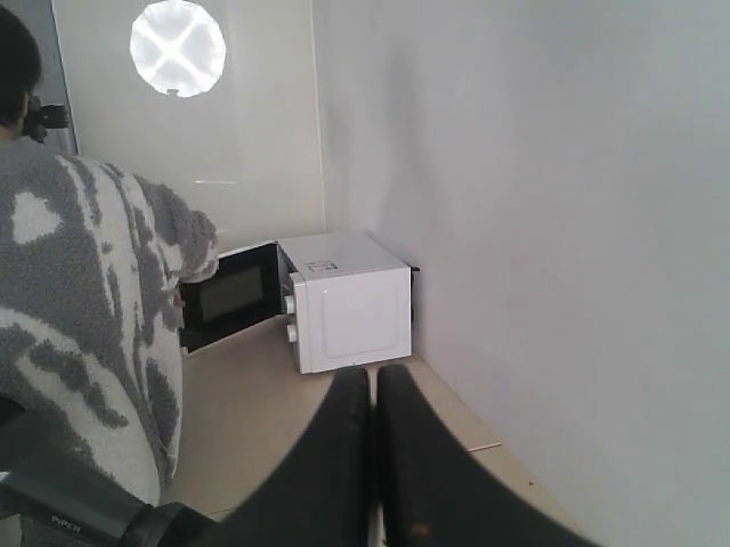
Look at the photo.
Need depth of the surface at (185, 65) from the camera.
a) 7 feet
b) 12 feet
c) 4 feet
a
In this picture, how far from the camera is the white microwave at pixel (348, 302)?
a) 5 feet
b) 20 feet
c) 2 feet
d) 10 feet
a
what is distance of the surface at (708, 202) to the camera
a) 3 feet
b) 2 feet
c) 5 feet
d) 1 foot
b
How far would I have to move to get from the surface at (480, 144) to the white microwave at pixel (348, 302) in a straight line?
a) 2 feet
b) 3 feet
a
Find the depth of the surface at (305, 158).
a) 4 feet
b) 7 feet
b
How far off is the surface at (439, 99) from the surface at (708, 202)?
a) 3 feet
b) 2 feet
c) 6 feet
d) 9 feet
b
